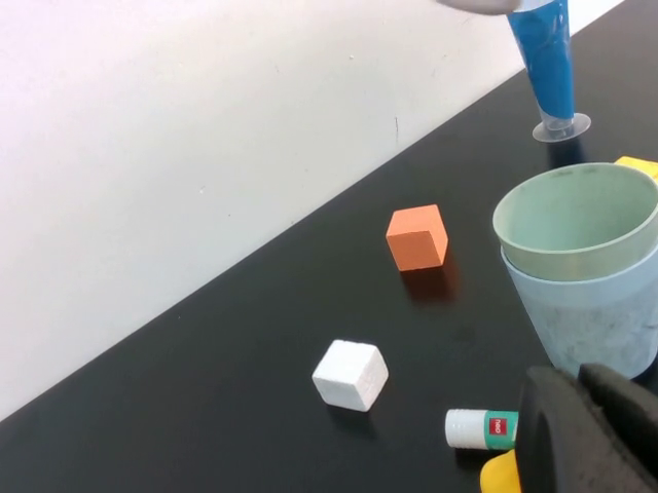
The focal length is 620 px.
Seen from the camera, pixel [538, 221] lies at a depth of 35 centimetres.
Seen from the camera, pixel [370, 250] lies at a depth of 55 centimetres.
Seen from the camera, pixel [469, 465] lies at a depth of 33 centimetres.
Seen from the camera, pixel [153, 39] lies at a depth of 53 centimetres.
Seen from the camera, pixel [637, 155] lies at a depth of 52 centimetres.
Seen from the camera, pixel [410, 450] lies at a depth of 36 centimetres.
